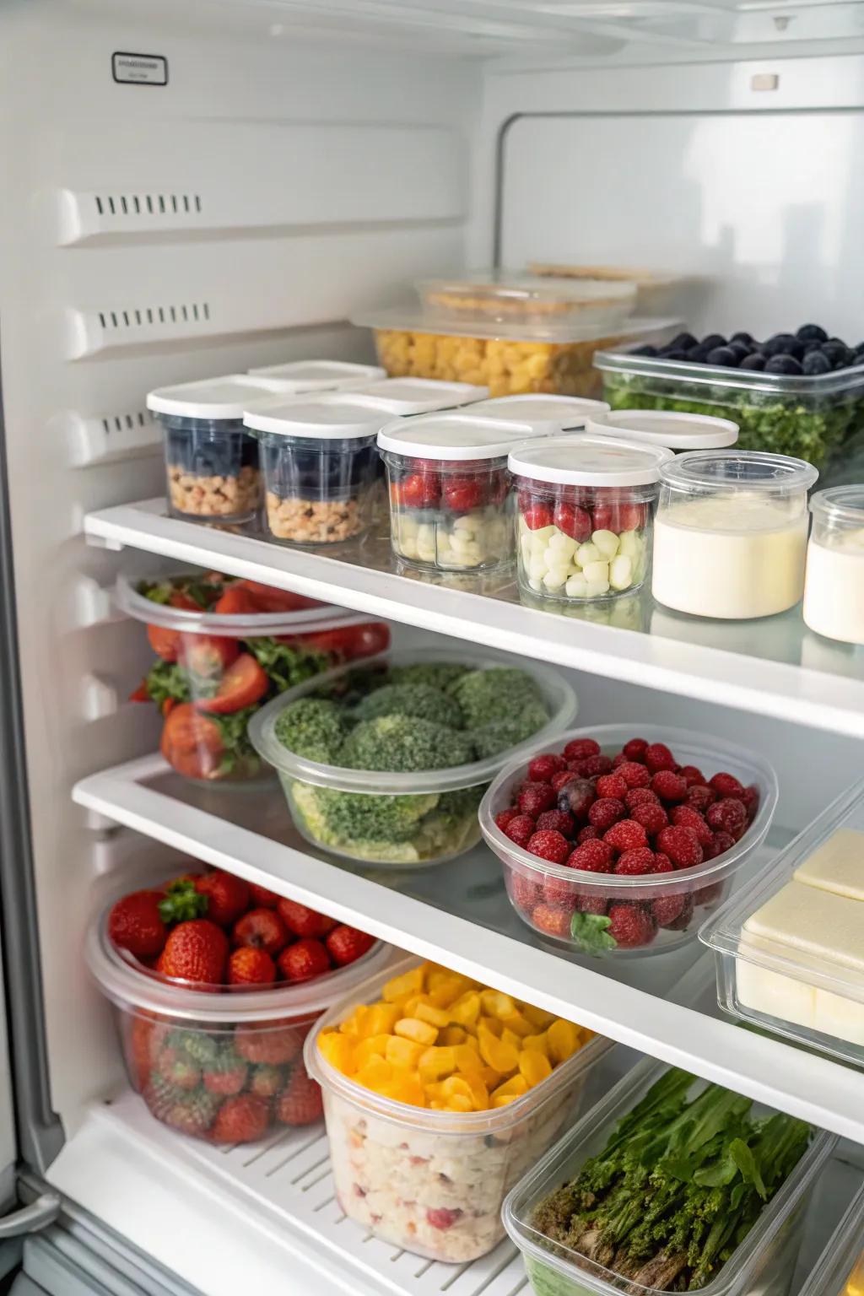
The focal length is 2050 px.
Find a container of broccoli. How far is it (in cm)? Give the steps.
Location: (406, 749)
Edge pixels: (283, 791), (571, 692)
Size in the image = sqrt((571 - 283)^2 + (791 - 692)^2) = 305 px
Physical size: about 17.1 cm
Distance from the camera = focal length * physical size / size in the image = 2050 * 17.1 / 305 = 114.9 cm
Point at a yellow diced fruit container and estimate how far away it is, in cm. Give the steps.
Location: (440, 1102)
Edge pixels: (394, 1244), (479, 985)
Size in the image = sqrt((479 - 394)^2 + (1244 - 985)^2) = 273 px
Physical size: about 15.1 cm
Distance from the camera = focal length * physical size / size in the image = 2050 * 15.1 / 273 = 113.4 cm
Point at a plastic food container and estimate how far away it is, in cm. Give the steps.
Location: (398, 797)
Edge pixels: (292, 812), (574, 715)
Size in the image = sqrt((574 - 292)^2 + (812 - 715)^2) = 298 px
Physical size: about 16.6 cm
Distance from the camera = focal length * physical size / size in the image = 2050 * 16.6 / 298 = 114.2 cm
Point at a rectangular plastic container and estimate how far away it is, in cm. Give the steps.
Location: (437, 1148)
Edge pixels: (331, 1148), (546, 1148)
Size in the image = 546 - 331 = 215 px
Physical size: about 11.8 cm
Distance from the camera = focal length * physical size / size in the image = 2050 * 11.8 / 215 = 112.5 cm
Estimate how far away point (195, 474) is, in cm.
114.3
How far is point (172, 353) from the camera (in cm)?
121.0
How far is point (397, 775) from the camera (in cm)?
112.0
